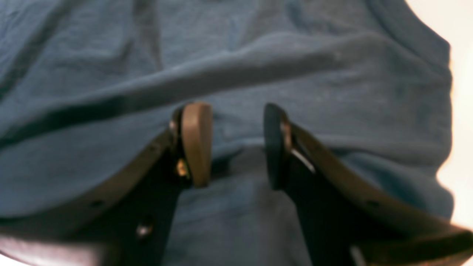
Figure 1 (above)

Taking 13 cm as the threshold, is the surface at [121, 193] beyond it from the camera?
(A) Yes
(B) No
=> B
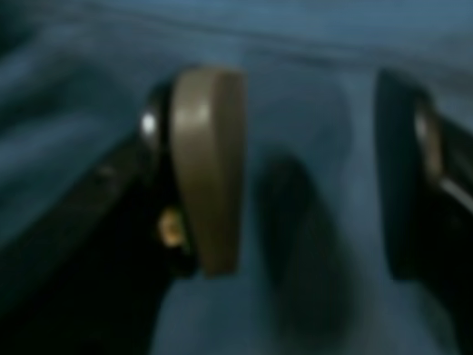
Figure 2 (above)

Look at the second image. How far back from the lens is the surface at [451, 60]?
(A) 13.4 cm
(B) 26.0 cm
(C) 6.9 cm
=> A
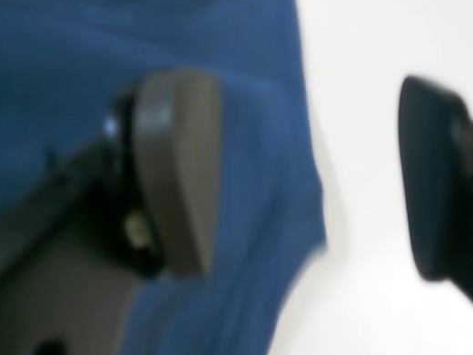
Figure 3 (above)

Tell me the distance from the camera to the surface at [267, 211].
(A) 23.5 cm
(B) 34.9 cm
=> A
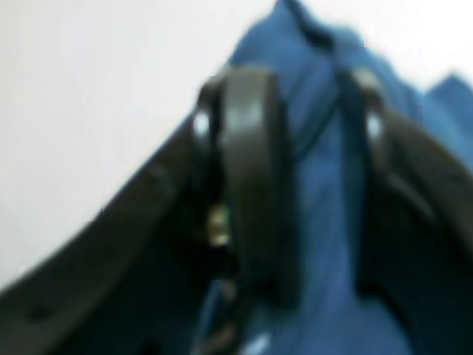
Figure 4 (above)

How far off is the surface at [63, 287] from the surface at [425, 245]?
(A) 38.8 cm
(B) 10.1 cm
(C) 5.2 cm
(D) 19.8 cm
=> C
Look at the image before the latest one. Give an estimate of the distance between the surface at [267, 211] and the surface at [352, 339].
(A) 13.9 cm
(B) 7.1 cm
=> B
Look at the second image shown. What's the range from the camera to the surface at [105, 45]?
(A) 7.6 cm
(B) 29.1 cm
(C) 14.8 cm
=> C
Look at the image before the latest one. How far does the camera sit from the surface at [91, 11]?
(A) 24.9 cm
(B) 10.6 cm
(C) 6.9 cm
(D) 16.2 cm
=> A
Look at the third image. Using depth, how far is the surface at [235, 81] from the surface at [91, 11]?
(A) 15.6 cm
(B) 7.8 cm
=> B
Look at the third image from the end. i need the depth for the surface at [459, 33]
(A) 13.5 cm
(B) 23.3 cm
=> A
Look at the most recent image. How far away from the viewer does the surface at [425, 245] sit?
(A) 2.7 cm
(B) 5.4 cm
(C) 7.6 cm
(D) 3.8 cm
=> C
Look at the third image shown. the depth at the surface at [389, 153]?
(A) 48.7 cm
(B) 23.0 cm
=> B
